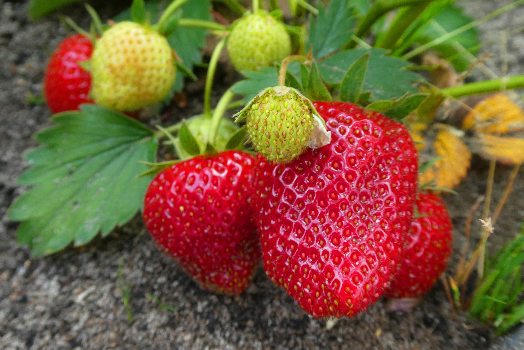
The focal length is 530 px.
[INFO] depth of the strawberry leaf @ 83,179: 161mm.
[INFO] the strawberry leaf @ 83,179 physical width: 50mm.
[INFO] the unripe green strawberry @ 283,124 camera range: 103mm.
